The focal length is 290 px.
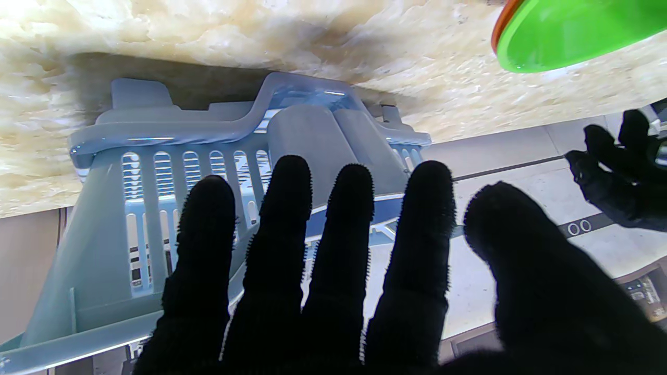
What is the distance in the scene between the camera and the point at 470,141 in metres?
0.731

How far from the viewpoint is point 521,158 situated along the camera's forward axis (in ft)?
2.480

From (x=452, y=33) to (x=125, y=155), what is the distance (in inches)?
12.04

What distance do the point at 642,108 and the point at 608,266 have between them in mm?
477

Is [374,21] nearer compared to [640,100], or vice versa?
[374,21]

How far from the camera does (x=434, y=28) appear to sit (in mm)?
261

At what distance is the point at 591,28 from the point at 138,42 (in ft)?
1.113

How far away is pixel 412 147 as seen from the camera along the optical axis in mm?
380

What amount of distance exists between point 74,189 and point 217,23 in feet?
1.361

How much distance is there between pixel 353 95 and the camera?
1.041ft

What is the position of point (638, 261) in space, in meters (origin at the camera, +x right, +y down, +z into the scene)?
(0.848, 0.201, 0.746)

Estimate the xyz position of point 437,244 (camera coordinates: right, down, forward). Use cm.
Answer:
(3.9, 1.9, 9.7)

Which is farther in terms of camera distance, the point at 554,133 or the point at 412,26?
the point at 554,133

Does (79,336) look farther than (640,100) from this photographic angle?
No

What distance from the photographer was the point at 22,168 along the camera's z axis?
0.340 m

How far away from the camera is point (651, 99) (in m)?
0.737

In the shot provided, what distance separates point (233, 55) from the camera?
0.781 feet

